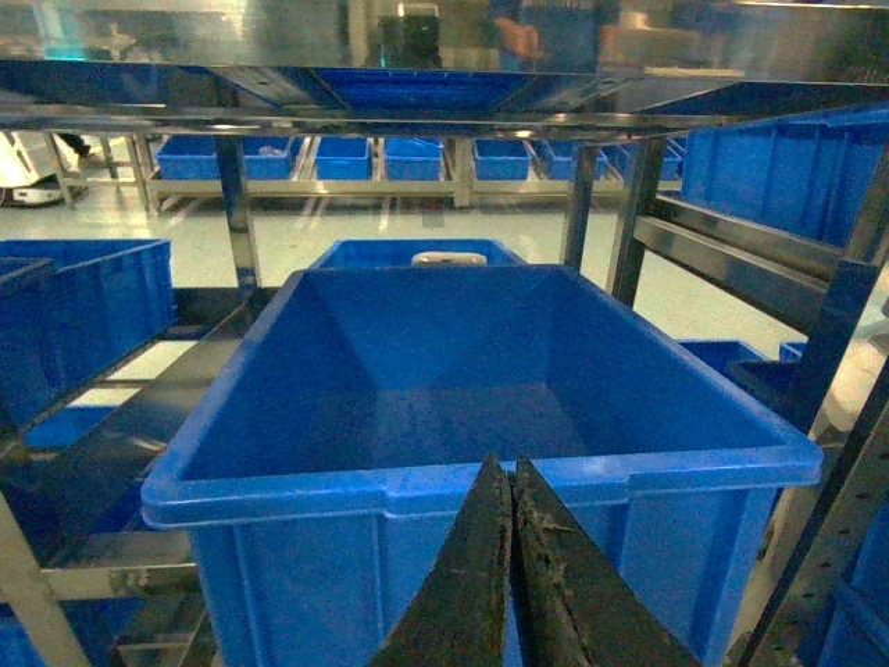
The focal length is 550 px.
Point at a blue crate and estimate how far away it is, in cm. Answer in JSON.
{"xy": [316, 487], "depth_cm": 25.6}
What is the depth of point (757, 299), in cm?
71.2
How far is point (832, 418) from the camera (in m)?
0.45
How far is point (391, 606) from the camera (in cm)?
28.9
